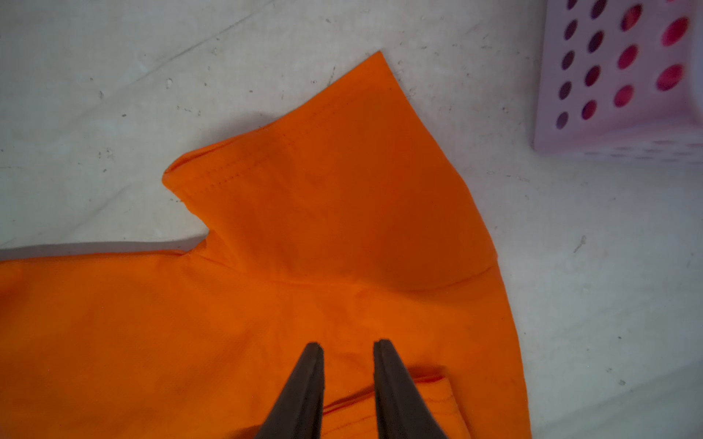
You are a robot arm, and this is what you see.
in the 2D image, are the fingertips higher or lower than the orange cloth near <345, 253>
Lower.

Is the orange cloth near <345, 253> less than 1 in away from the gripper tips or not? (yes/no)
No.

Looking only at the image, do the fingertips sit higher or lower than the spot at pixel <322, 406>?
Higher.

